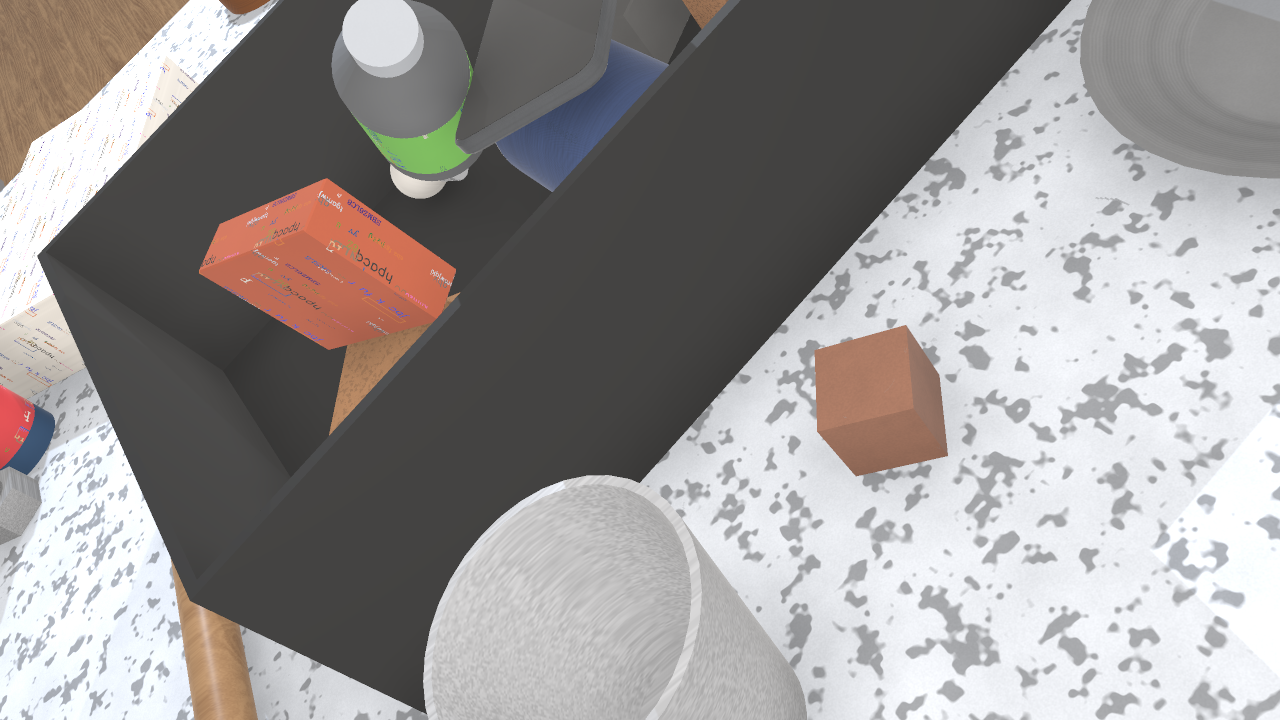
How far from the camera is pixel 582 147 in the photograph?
18.68 inches

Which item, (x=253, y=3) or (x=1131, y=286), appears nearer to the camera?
(x=1131, y=286)

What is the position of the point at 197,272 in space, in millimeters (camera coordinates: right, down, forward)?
(-240, -47, 630)

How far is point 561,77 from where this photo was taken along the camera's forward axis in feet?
1.517

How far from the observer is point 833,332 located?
44.7 cm

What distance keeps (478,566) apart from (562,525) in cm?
2.8

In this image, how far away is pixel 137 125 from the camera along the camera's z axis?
78.1cm

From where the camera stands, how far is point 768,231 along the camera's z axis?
43.7cm

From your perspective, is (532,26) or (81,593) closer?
(532,26)

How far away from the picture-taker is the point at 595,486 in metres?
0.339

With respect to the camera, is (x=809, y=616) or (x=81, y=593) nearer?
(x=809, y=616)

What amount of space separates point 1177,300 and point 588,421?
20.5 cm

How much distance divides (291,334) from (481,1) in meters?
0.214

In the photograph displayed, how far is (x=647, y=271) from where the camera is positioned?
1.354 feet

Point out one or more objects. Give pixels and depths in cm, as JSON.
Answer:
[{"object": "box", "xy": [328, 267], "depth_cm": 48.9}]

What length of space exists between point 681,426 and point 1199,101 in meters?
0.220

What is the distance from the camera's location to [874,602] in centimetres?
37.8

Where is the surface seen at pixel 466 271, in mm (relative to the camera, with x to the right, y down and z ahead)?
(-88, -45, 589)
